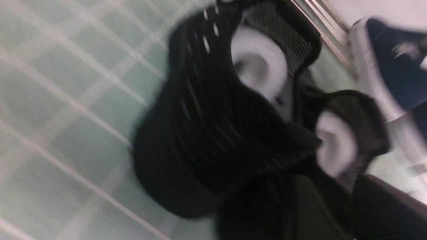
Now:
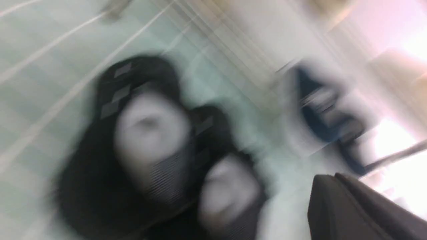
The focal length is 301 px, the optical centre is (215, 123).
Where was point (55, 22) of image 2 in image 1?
out of view
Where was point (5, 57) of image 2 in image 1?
out of view
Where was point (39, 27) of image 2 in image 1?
out of view
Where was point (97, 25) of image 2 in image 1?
out of view
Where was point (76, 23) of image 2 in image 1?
out of view
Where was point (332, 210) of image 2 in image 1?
on the gripper
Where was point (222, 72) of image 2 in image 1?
hidden
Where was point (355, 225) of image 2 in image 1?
on the gripper
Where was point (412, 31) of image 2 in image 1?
out of view
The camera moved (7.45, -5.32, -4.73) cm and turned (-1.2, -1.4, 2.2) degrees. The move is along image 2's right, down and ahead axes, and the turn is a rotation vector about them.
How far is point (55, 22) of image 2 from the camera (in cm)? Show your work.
Same point in image 1: out of view, so can't triangulate
Depth ≈ 35.0 cm
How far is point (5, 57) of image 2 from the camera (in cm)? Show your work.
Same point in image 1: out of view, so can't triangulate
Depth ≈ 28.8 cm
